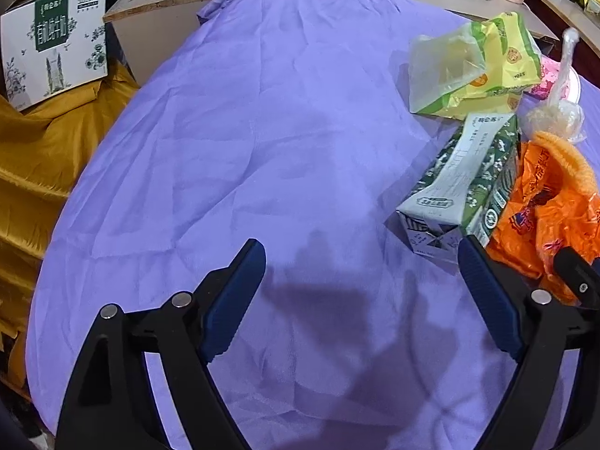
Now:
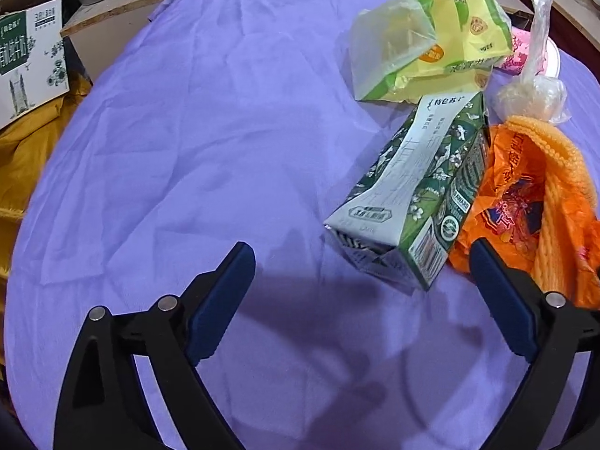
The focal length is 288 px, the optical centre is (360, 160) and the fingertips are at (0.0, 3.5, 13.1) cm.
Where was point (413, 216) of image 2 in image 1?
[470, 204]
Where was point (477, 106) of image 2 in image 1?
[513, 125]
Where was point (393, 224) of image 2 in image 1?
[455, 209]
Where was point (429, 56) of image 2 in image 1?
[476, 81]
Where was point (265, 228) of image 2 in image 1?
[335, 214]
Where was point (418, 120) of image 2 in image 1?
[466, 134]
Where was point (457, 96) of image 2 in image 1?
[497, 116]
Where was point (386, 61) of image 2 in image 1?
[443, 83]
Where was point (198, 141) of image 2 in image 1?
[274, 135]
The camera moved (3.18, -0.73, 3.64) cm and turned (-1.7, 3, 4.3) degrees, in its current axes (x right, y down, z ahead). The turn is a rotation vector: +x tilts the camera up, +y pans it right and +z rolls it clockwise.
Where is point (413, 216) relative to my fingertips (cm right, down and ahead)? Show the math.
Match in image 1: (470, 204)
Lens distortion: too large to triangulate
Depth by eye ~ 11.4 cm
Right of the camera = (x - centre x) * depth / focal length = (413 - 360) * 11.4 / 288 = 2.1 cm
Down from the camera = (y - centre y) * depth / focal length = (216 - 160) * 11.4 / 288 = 2.2 cm
Offset = (right, down, depth) - fingertips = (2.1, 2.2, 11.4) - (0.0, 3.5, 13.1) = (2.1, -1.3, -1.7) cm
Between the fingers? maybe
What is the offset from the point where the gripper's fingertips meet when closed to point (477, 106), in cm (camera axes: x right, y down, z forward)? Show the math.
Match in image 1: (513, 125)
Lens distortion: too large to triangulate
Depth by eye ~ 16.2 cm
Right of the camera ~ 7.1 cm
Down from the camera ~ -3.3 cm
Offset = (right, down, depth) - fingertips = (7.1, -3.3, 16.2) - (0.0, 3.5, 13.1) = (7.1, -6.8, 3.1) cm
Between the fingers? no
